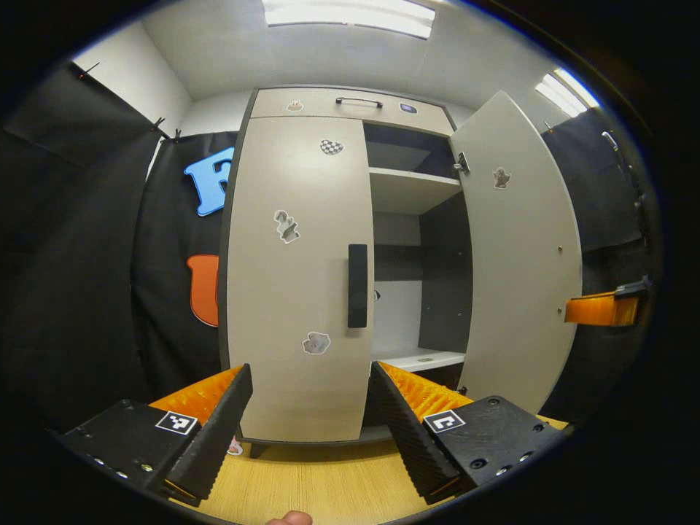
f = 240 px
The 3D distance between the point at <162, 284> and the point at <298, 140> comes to 0.700 metres.
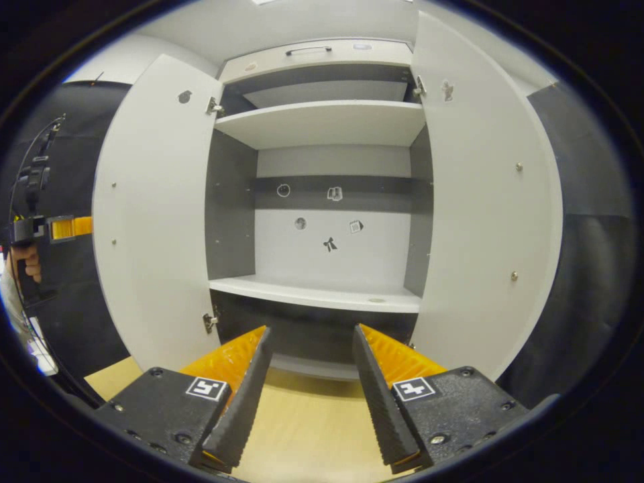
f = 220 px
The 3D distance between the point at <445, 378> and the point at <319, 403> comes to 0.538 metres.
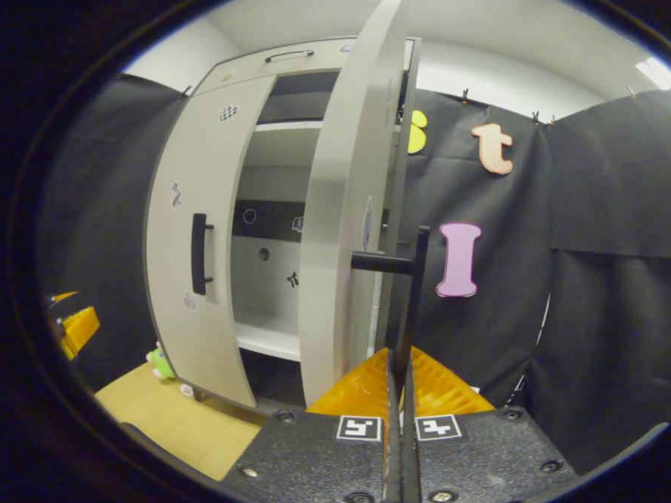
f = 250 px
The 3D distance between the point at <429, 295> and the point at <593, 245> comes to 0.721 metres.
